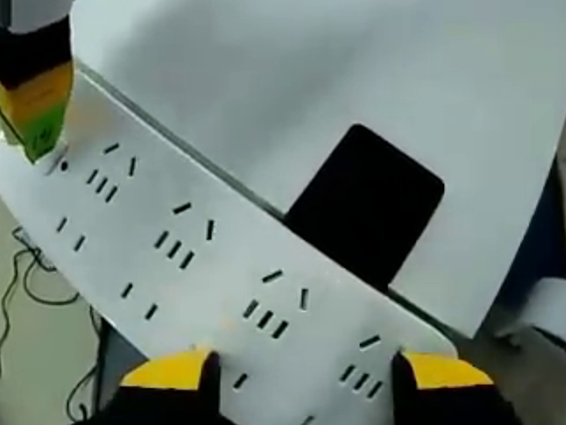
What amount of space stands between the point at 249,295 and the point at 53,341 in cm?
99.7

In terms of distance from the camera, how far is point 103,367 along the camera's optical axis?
78.1 cm

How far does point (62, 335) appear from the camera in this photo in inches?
33.03

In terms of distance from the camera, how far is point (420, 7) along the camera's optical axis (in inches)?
6.78

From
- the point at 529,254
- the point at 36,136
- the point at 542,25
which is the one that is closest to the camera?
the point at 36,136

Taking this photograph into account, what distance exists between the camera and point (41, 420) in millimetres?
786

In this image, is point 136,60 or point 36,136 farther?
point 136,60

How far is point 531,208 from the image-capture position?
0.149 meters

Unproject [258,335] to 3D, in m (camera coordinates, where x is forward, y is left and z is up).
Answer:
(0.127, 0.009, -0.044)

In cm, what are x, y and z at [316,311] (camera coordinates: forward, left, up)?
(12.8, -1.2, -3.5)

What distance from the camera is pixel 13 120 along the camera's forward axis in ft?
0.324

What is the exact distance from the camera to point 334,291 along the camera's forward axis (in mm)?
129

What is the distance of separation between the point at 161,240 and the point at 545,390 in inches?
44.38

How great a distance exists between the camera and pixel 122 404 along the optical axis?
0.073m

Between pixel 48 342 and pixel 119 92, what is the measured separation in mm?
981

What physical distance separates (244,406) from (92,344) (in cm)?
90.7

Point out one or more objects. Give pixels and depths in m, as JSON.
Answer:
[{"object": "white power strip", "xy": [214, 272], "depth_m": 0.131}, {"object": "black mounting bracket", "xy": [364, 201], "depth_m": 0.148}]

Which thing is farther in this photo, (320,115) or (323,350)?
(320,115)
